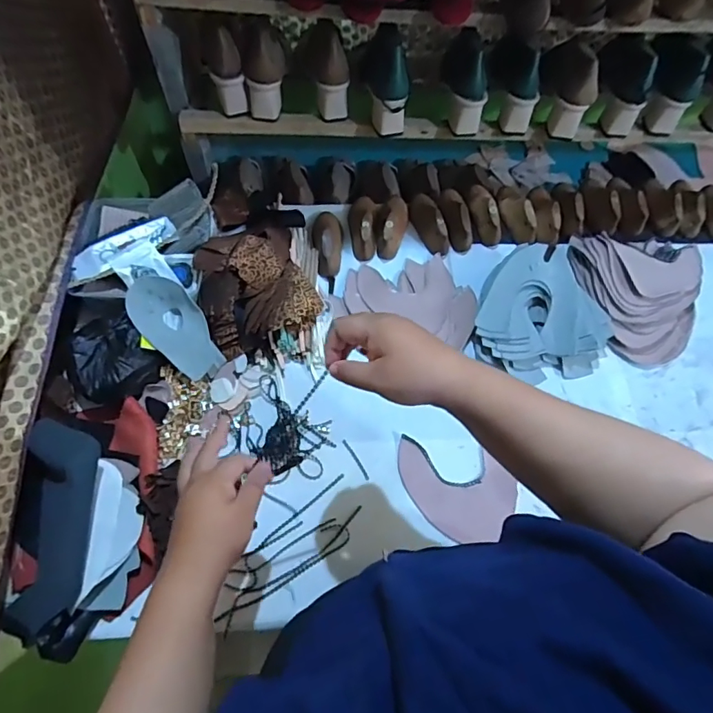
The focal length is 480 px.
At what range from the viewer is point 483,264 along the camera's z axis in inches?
33.11

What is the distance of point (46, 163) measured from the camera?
0.70 meters

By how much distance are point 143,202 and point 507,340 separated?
637mm

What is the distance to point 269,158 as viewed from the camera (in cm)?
109.6

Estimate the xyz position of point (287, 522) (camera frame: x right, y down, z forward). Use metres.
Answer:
(-0.091, 0.218, 0.629)

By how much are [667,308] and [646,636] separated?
0.69m

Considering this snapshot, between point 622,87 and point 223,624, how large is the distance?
1.04m

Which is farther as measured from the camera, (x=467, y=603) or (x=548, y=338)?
(x=548, y=338)

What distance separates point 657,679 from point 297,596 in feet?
1.58

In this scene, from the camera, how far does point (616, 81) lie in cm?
84.4

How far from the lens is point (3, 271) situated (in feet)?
1.97

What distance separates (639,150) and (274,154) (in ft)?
2.96

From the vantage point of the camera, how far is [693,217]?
87.0cm

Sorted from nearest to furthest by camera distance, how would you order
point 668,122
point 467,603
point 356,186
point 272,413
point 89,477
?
point 467,603 → point 89,477 → point 272,413 → point 668,122 → point 356,186

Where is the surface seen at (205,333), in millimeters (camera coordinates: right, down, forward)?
(-227, -35, 717)

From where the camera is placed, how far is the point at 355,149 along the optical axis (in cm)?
115.8

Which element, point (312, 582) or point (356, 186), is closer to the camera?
point (312, 582)

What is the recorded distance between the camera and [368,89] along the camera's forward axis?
80.7cm

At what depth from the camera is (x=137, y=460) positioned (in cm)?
65.0

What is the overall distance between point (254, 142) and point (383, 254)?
0.52m

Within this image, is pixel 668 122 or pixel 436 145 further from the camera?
pixel 436 145

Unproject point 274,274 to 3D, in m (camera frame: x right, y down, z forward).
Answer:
(-0.127, -0.126, 0.736)

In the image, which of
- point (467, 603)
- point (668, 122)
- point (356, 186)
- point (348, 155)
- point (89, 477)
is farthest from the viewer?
point (348, 155)
